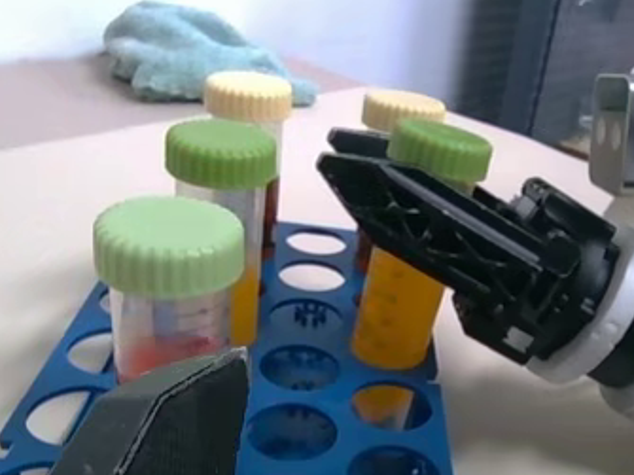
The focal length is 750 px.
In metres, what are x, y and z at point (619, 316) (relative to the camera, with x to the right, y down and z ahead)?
(0.102, 0.026, 0.239)

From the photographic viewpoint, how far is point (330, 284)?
33.0 centimetres

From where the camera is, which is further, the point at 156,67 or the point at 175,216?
the point at 156,67

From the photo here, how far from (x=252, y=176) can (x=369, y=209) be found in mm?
37

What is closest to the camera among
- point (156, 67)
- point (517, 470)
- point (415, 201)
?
point (415, 201)

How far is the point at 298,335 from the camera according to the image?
27.6 centimetres

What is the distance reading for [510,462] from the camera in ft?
0.919

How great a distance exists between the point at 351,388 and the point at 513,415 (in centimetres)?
9.7

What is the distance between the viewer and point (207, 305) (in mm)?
180

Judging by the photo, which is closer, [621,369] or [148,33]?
[621,369]

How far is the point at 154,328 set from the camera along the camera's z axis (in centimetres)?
17.9

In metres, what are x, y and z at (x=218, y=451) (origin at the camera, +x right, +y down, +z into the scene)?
(-0.012, 0.026, 0.089)

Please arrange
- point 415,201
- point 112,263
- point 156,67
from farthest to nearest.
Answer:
point 156,67 → point 415,201 → point 112,263

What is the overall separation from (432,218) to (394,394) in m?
0.065

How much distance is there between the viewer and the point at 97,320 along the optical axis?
0.275 metres

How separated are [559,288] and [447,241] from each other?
4.1cm

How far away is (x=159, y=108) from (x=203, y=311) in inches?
20.18

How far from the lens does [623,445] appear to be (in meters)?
0.292

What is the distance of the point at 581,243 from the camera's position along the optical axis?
246 mm

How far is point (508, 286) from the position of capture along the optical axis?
0.775ft

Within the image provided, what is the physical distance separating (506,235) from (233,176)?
3.42 inches

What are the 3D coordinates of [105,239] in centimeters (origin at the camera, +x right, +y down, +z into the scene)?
(-4.6, 0.1, 17.4)

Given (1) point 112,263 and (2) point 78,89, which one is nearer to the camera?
(1) point 112,263
